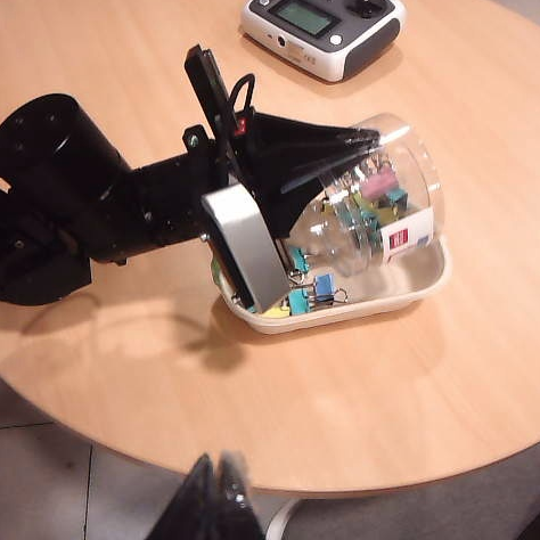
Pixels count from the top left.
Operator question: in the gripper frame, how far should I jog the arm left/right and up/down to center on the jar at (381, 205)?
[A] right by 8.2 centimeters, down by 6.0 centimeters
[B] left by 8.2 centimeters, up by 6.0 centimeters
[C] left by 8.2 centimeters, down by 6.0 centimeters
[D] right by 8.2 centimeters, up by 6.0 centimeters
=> A
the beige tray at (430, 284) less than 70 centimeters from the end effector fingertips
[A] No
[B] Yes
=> B
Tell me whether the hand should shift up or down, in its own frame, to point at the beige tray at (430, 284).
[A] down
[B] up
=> A
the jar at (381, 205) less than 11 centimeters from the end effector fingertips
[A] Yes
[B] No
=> B
